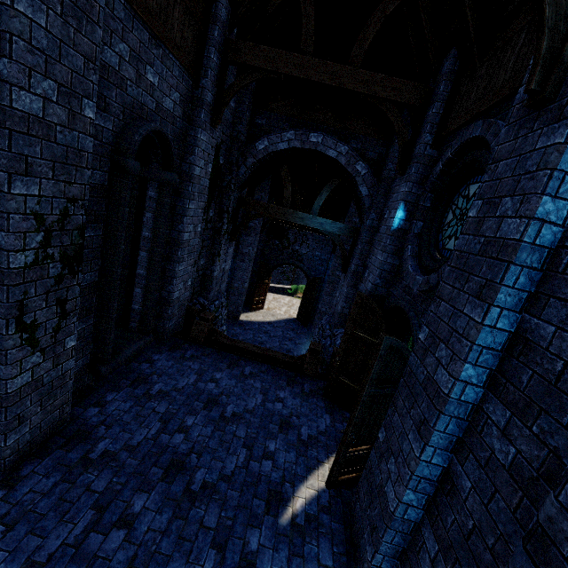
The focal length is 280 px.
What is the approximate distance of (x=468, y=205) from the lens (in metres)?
4.40

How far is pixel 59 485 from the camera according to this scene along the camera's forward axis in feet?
11.5

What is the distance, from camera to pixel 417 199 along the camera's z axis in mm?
5820

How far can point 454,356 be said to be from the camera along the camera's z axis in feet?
8.78

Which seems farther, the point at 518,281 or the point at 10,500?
the point at 10,500

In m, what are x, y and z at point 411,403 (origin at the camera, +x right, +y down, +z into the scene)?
(1.45, 1.36, 3.23)

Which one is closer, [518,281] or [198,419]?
[518,281]

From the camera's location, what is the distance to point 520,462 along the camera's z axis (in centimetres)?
206

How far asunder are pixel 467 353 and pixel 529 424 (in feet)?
2.10

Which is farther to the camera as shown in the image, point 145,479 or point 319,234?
point 319,234

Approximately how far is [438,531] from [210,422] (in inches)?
145

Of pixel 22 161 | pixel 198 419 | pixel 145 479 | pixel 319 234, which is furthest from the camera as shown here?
pixel 319 234

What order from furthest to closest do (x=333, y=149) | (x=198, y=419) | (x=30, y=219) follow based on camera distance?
(x=333, y=149), (x=198, y=419), (x=30, y=219)

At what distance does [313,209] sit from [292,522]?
8.54 metres

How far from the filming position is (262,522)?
12.2ft

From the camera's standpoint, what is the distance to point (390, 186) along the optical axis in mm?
8383

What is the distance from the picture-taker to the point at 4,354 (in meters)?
3.08

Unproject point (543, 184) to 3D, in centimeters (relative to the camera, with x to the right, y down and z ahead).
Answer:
(201, -77, 220)

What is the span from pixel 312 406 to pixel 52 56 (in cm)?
667

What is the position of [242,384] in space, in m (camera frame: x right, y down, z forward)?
(-0.93, 2.26, 6.37)

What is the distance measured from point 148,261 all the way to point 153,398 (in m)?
2.67

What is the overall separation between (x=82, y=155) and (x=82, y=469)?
400cm

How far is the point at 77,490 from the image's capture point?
353 cm
